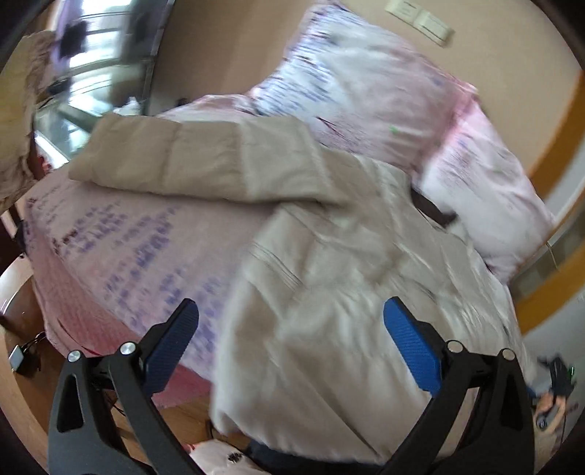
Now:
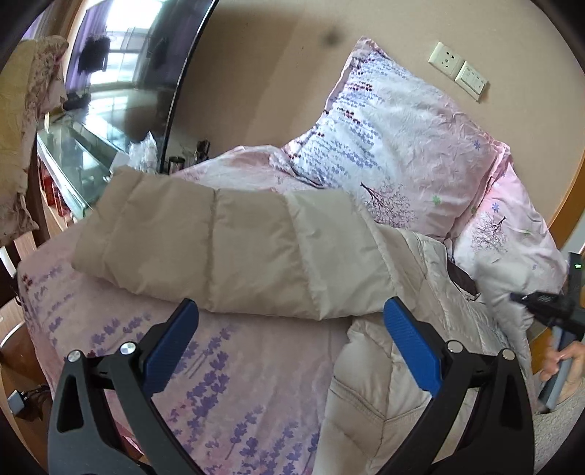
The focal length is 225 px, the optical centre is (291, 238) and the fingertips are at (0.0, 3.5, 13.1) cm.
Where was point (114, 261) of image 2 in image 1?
[98, 166]
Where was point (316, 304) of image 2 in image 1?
[245, 186]
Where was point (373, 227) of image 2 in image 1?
[310, 140]
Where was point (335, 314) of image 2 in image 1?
[263, 195]
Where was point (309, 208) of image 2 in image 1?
[255, 128]
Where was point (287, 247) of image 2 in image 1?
[229, 152]
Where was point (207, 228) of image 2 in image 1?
[167, 144]
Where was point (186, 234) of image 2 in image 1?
[151, 147]
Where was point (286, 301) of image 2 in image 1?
[220, 184]
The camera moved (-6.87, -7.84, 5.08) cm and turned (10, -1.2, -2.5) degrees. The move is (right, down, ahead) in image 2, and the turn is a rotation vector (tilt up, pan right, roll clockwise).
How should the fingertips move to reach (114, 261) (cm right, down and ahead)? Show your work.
Same point in image 1: (98, 166)
Lens distortion: too large to triangulate
Depth ≈ 13.8 cm
Right of the camera ≈ -14.2 cm
Down from the camera ≈ 1.8 cm
From the fingertips = (right, down, depth) - fingertips = (-14.2, 1.8, 13.8) - (0.0, 3.5, 13.1) = (-14.2, -1.7, 0.7) cm
Between the fingers? no
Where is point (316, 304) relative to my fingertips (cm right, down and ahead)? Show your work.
Same point in image 1: (245, 186)
Lens distortion: small
With the camera's turn undone = (245, 186) rotated by (-10, 1.2, 2.5) degrees = (252, 224)
Shift in y = 224 - 304 = -80 px
Pixels from centre = 224 - 238 = -14 px
Depth = (focal length * move down - pixels from centre * move ahead) / shift = (225 * (-7.84) - (-14) * 5.08) / (-80) = (-1764 - (-71.12)) / (-80) = -1692.88 / (-80) = 21.2 cm
Right of the camera ≈ 2.4 cm
Down from the camera ≈ 6.4 cm
From the fingertips = (right, down, depth) - fingertips = (2.4, 6.4, 21.2) - (0.0, 3.5, 13.1) = (2.4, 2.9, 8.1) cm
Between the fingers? no
